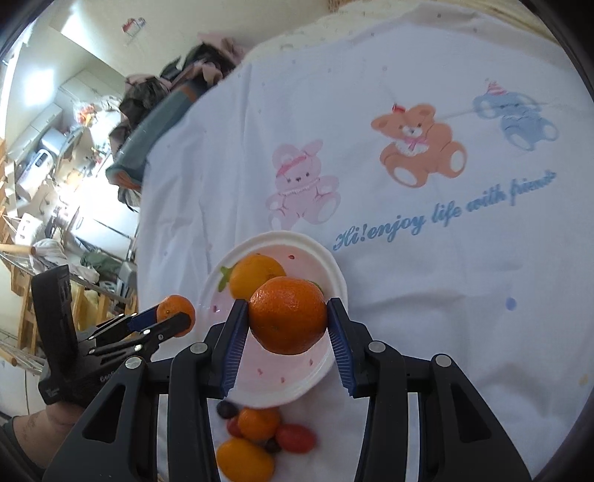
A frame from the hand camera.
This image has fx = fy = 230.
How far away does point (381, 347) sit from the point where this was shot? 7.2 centimetres
What's the extra depth of point (195, 120) beyond point (354, 141)? 26.2 centimetres
Is the camera more than 130 centimetres away from point (132, 119)? Answer yes or no. no
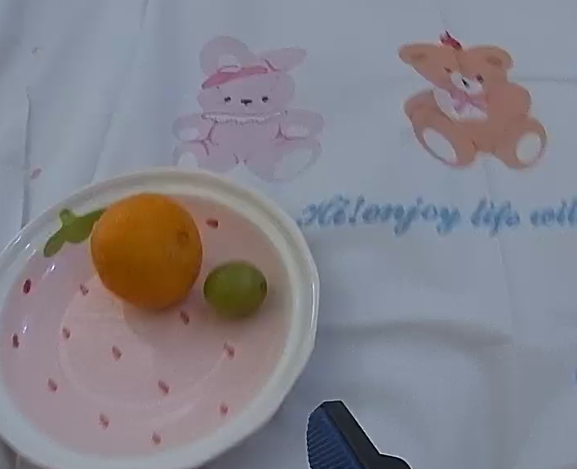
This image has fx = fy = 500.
How far away does point (30, 213) sit from the point where this was shot? 32.3 centimetres
Is the camera more than 46 centimetres away from point (405, 251)? Answer yes or no. no
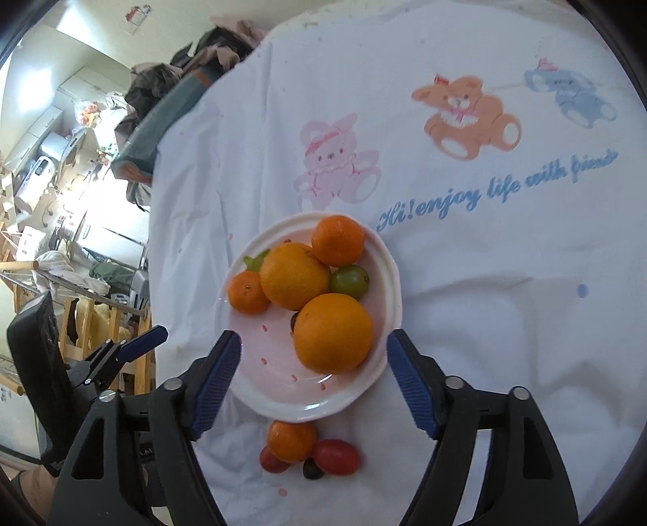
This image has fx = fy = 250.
How far away does point (113, 223) sit from the point where this was shot? 182.9 centimetres
Is the camera more than 50 centimetres away from point (428, 131)? Answer yes or no. no
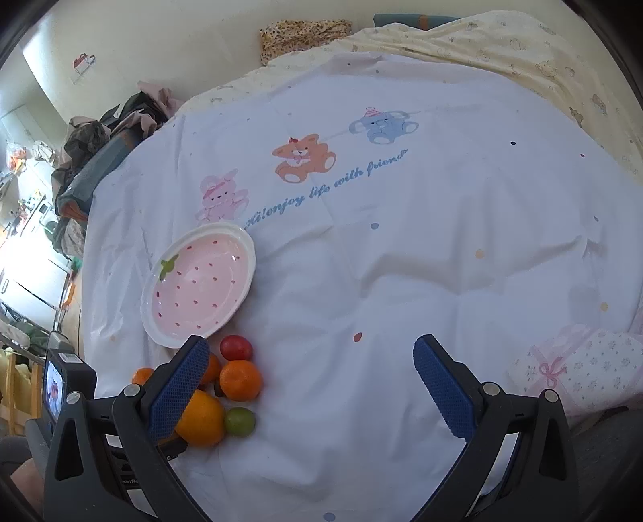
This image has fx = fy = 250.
How far away does point (340, 333) sit from the point where this was shot? 23.2 centimetres
Is the camera more than 10 centimetres away from point (275, 306)? Answer yes or no. yes
